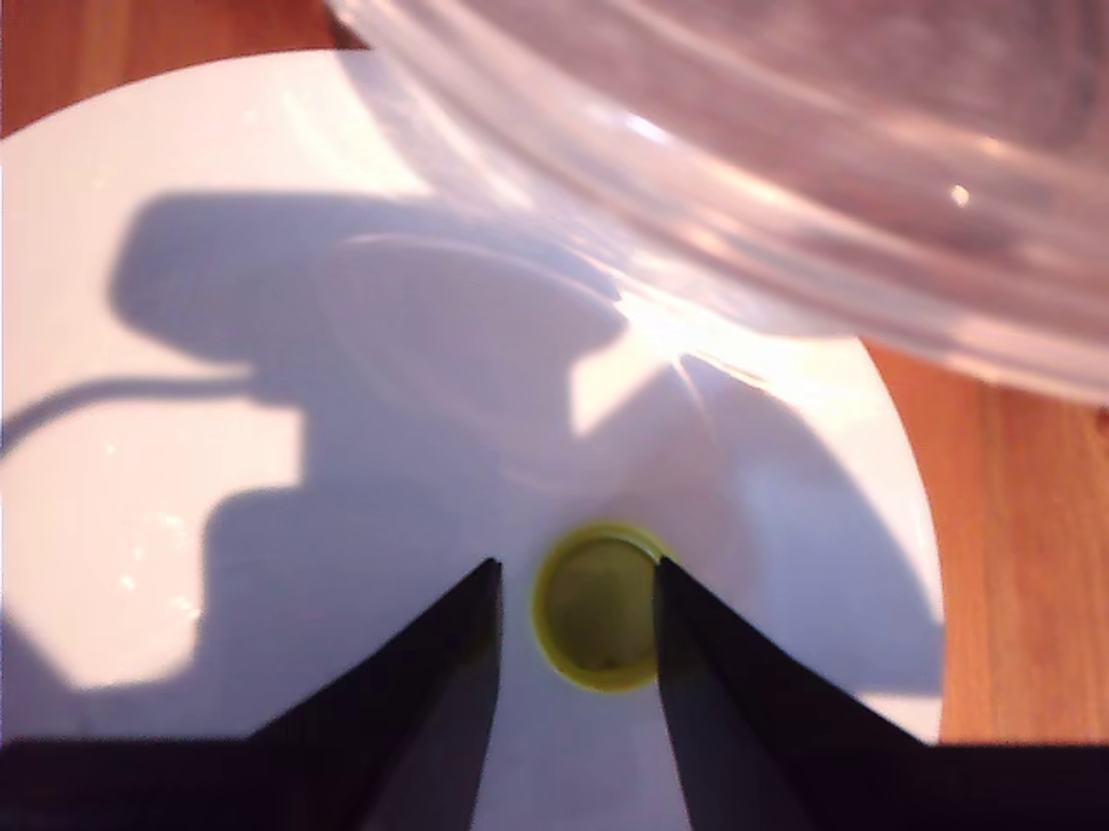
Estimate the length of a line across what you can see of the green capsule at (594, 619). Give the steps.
True size: about 3.0 cm
Opposite edges: (589, 687), (602, 523)
Apparent size = sqrt((602 - 589)^2 + (687 - 523)^2) = 165 px
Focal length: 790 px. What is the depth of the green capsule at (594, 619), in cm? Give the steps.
Distance from the camera = focal length * true size / apparent size = 790 * 3.0 / 165 = 14.4 cm
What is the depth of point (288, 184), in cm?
14.3
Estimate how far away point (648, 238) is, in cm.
15.8
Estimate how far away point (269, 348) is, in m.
0.144
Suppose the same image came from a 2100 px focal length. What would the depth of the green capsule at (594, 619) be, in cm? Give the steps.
Distance from the camera = focal length * true size / apparent size = 2100 * 3.0 / 165 = 38.2 cm
